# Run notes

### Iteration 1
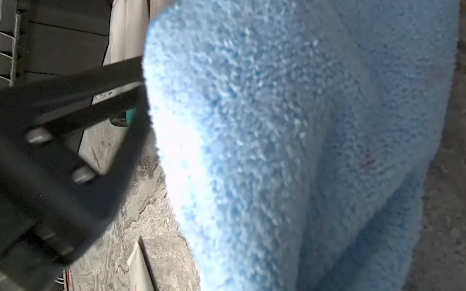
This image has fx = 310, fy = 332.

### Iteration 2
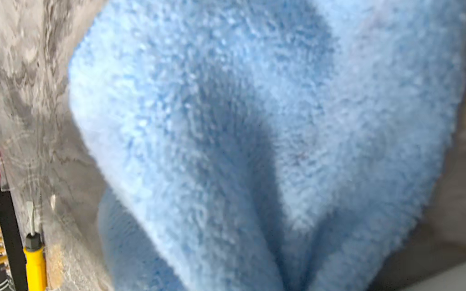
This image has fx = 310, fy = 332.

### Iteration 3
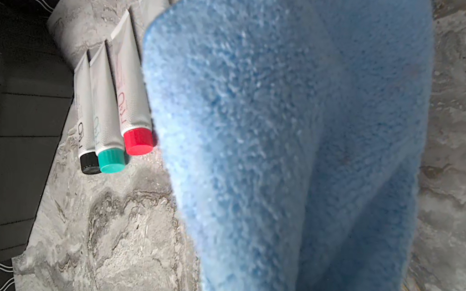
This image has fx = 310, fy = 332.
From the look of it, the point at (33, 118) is 47.9 cm from the camera.
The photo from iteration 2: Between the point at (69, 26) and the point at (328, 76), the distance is 20.9 cm.
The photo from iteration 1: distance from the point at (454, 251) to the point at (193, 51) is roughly 13.0 cm
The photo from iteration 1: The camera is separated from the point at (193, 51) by 8.3 cm.
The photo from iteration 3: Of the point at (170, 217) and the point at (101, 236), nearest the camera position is the point at (170, 217).
